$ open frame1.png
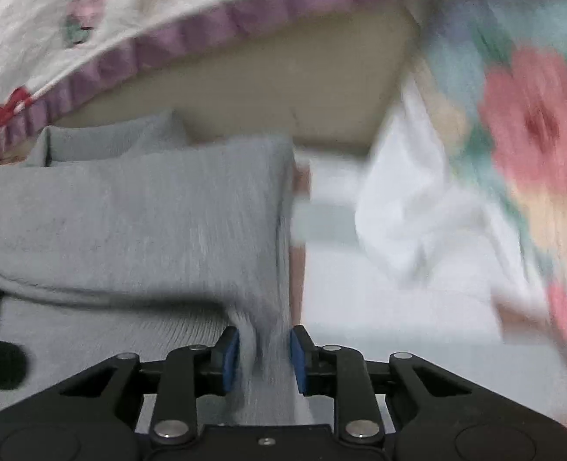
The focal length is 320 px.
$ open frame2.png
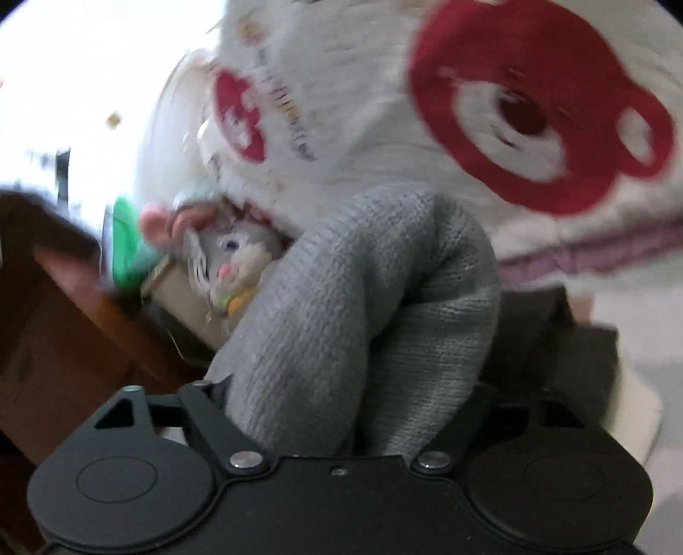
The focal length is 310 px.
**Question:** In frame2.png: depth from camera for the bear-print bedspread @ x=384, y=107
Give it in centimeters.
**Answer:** 29

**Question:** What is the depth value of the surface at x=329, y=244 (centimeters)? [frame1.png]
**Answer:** 24

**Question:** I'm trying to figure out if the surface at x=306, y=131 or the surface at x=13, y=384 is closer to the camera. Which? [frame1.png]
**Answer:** surface at x=13, y=384

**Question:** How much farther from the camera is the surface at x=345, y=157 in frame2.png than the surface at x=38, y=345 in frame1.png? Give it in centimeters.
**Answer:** 25

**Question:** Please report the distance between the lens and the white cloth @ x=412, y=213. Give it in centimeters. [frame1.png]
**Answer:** 25

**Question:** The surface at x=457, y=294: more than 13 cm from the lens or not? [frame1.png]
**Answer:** yes

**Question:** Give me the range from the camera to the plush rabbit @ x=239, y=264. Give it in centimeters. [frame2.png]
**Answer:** 55

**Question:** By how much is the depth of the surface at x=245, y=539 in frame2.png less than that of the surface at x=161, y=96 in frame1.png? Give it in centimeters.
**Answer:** 31

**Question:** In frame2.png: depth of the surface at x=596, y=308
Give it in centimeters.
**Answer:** 20

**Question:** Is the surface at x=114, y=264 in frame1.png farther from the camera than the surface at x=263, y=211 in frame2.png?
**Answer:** no

